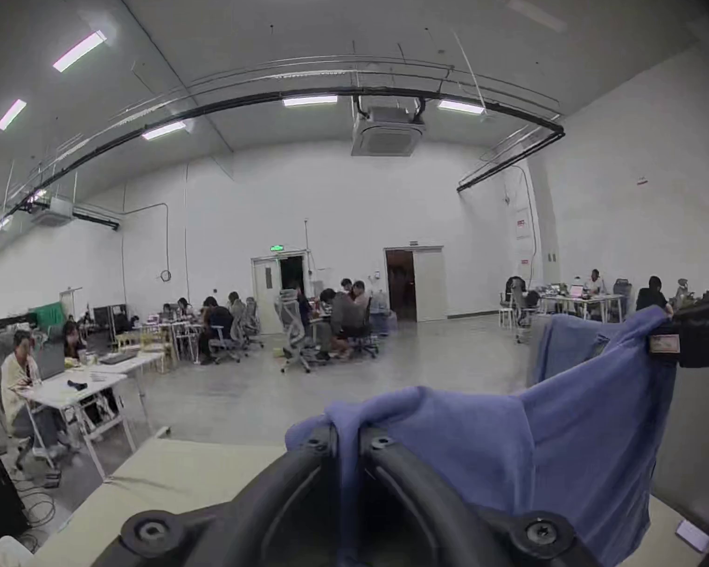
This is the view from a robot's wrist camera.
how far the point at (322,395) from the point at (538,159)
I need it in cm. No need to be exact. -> Roughly 833 centimetres.
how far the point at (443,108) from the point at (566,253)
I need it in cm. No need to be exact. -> Roughly 489 centimetres.
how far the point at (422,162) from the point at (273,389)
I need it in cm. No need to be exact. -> Roughly 705 centimetres.
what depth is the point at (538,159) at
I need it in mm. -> 6113 millimetres from the camera.
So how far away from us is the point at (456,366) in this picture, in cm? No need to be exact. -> Somewhere near 341 centimetres.
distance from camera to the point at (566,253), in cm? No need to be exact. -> It's about 575 centimetres away.
